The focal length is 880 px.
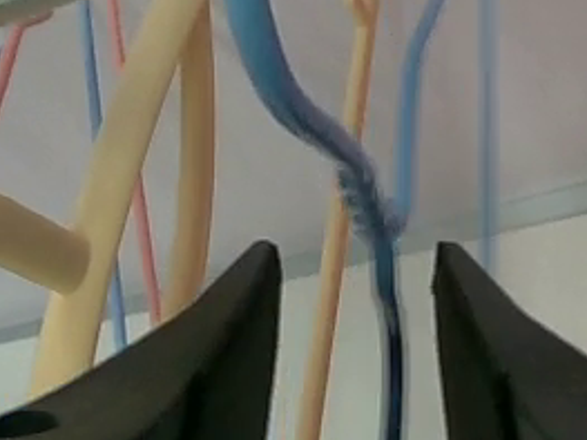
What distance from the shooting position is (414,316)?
596 millimetres

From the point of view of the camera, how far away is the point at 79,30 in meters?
0.415

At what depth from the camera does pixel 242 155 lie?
517 millimetres

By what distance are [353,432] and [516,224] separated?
0.576 feet

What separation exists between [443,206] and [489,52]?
163 mm

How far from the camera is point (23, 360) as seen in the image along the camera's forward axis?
0.725 meters

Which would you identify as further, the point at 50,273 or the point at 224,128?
the point at 224,128

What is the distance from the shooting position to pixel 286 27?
0.422 m

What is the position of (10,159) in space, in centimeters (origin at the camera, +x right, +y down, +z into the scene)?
(-16.0, -3.5, 50.9)

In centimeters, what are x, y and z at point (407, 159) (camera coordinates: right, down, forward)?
(6.8, -3.6, 51.3)

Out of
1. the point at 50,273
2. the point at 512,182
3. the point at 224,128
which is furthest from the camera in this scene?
the point at 512,182

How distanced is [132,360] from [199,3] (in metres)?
0.099

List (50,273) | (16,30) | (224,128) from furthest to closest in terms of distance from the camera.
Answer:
(224,128) → (16,30) → (50,273)

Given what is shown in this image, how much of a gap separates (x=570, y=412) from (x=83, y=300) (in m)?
0.094

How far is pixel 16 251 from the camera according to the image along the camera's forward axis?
5.52 inches

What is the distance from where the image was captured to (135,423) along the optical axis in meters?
0.078

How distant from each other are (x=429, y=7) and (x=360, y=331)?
0.875ft

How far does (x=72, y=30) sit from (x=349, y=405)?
0.308m

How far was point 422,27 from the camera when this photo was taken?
0.423 metres

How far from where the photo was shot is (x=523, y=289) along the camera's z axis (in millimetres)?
571

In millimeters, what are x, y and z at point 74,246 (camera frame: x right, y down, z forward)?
(-36, 4, 150)

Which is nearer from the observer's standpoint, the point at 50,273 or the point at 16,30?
the point at 50,273

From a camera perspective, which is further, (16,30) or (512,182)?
(512,182)
